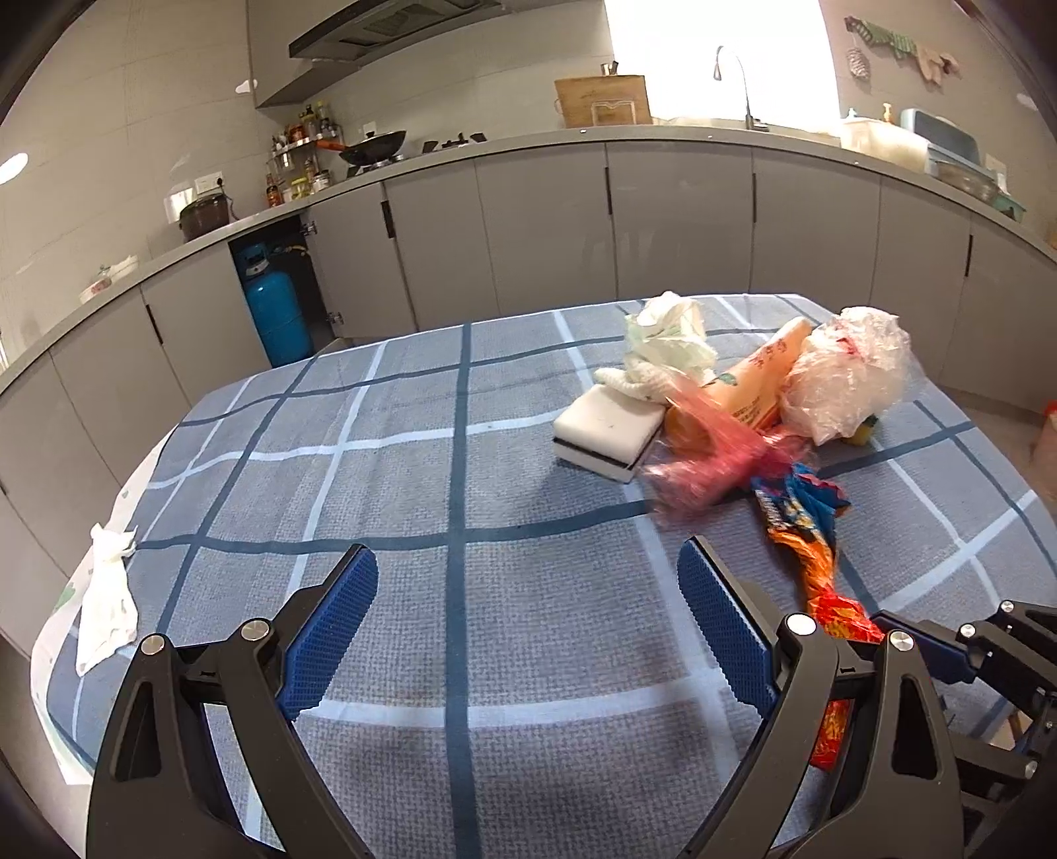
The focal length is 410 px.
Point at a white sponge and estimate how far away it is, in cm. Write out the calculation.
Pixel: (605, 433)
Endpoints: (561, 412), (650, 446)
Apparent span = √((650 − 561)² + (446 − 412)²) = 95 px
True span ≈ 5.8 cm
Depth = focal length × true span ÷ apparent span = 410 × 5.8 ÷ 95 = 25.0 cm
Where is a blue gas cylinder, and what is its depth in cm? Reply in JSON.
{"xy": [277, 317], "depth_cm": 148.7}
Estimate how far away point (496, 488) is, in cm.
25.6
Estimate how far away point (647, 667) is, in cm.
15.0
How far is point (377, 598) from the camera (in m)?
0.198
